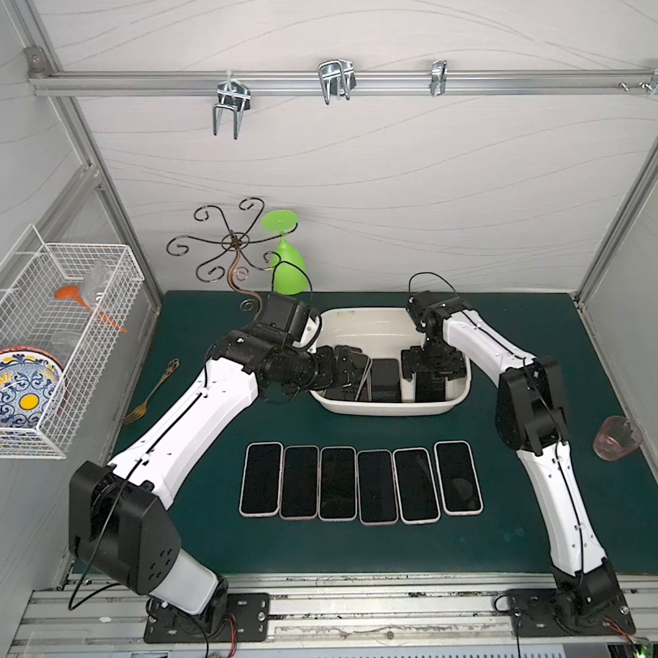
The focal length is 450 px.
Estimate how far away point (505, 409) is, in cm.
65.9
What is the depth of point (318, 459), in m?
0.92
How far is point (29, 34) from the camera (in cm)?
75.8
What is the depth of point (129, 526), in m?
0.42
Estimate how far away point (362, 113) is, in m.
0.89
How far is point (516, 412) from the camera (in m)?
0.64
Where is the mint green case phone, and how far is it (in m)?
(337, 484), 0.890 m
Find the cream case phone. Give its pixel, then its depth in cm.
(413, 474), 90.4 cm
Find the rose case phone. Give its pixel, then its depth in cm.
(301, 466), 92.0 cm
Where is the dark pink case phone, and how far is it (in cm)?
(456, 462), 93.4 cm
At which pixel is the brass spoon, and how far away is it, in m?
(133, 415), 1.001 m
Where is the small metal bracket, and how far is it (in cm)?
(437, 86), 79.6 cm
